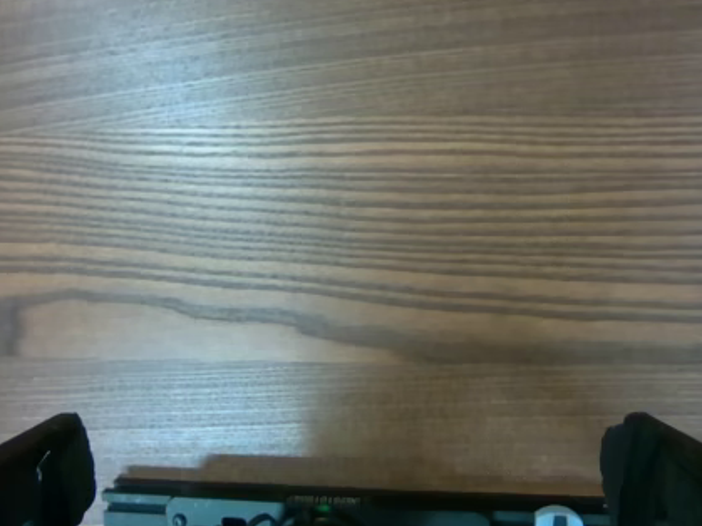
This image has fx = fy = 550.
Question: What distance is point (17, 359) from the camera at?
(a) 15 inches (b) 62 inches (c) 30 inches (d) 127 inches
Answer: (a) 15 inches

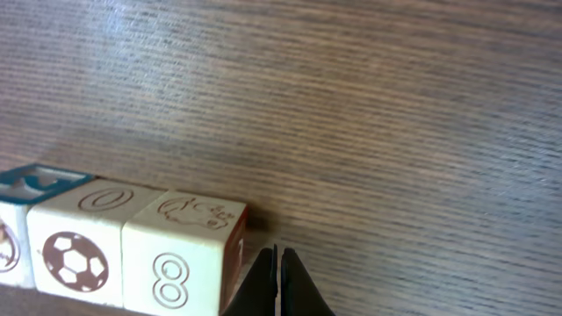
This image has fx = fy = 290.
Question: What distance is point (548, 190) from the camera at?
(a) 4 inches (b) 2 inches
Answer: (a) 4 inches

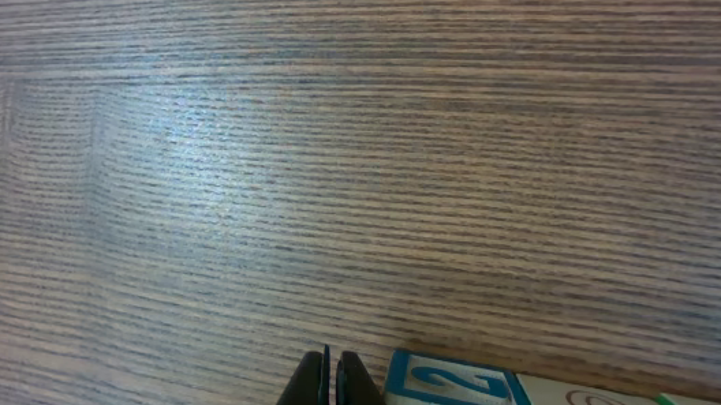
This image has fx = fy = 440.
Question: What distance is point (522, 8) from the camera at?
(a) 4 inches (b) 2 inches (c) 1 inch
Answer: (a) 4 inches

